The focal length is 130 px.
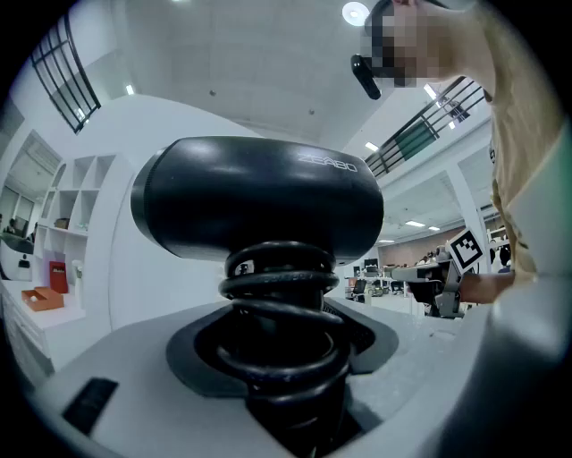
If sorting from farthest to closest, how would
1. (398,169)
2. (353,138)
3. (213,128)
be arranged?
(353,138), (398,169), (213,128)

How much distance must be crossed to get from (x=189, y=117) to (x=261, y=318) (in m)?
1.960

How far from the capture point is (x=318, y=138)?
14.013 ft

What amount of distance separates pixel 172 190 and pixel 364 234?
12.4 centimetres

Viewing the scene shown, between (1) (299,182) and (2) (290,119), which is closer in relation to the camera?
(1) (299,182)

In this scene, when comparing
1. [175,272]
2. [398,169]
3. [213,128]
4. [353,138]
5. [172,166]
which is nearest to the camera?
[172,166]

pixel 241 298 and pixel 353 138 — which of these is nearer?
pixel 241 298

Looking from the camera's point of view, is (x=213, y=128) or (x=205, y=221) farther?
(x=213, y=128)

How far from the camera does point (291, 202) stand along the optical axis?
0.073m

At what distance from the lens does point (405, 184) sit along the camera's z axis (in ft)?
7.324

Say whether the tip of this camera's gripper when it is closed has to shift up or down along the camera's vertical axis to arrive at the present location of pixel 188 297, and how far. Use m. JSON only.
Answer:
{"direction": "down", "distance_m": 0.394}

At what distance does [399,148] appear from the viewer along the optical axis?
215.9cm

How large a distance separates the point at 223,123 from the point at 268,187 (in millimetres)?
1701

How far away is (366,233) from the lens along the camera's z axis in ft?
0.283

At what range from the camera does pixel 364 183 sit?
0.271 ft

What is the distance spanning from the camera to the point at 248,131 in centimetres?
123.0

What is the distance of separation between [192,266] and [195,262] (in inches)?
1.20

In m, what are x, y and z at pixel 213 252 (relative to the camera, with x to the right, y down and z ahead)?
(-0.049, 0.016, 0.084)

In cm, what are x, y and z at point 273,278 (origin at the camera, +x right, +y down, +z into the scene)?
(-0.7, 2.7, 7.1)

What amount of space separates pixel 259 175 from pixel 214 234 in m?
0.043

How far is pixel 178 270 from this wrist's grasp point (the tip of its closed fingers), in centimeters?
98.5

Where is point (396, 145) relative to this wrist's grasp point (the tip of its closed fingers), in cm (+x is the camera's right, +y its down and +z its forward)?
(244.0, -191.2, 208.1)

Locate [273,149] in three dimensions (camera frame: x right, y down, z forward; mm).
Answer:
(-7, -50, 77)

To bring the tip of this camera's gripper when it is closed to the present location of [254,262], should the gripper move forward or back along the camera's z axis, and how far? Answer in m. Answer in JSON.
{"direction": "back", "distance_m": 0.031}

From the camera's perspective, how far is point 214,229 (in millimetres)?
73

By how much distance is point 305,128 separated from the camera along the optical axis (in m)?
3.951

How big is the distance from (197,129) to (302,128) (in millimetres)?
4076
